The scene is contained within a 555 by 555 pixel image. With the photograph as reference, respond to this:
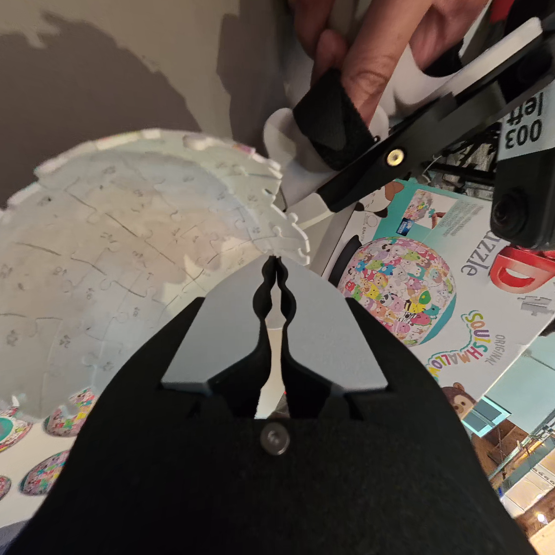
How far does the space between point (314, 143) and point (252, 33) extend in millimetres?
75

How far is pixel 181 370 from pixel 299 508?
4.3 cm

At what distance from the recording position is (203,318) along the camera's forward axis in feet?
0.275

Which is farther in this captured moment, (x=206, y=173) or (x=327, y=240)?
(x=327, y=240)

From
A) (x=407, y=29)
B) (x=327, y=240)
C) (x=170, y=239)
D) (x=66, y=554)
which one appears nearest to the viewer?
(x=66, y=554)

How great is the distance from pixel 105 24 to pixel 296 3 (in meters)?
0.083

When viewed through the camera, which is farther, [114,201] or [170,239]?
[170,239]

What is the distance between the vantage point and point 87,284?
0.371ft

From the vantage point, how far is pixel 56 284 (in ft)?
0.323

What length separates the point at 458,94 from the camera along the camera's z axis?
0.092m

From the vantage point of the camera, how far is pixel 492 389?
4.737 m

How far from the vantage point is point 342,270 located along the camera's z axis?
0.289 m

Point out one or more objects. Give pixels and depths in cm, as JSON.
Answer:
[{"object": "shell", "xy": [120, 240], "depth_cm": 12.0}]

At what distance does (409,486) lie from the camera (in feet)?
0.141

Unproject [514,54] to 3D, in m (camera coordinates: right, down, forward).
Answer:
(0.086, -0.081, 0.084)

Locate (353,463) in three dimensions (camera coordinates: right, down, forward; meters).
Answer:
(0.015, 0.037, 0.046)

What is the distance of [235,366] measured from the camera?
0.068 metres

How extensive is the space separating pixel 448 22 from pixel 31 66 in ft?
0.547
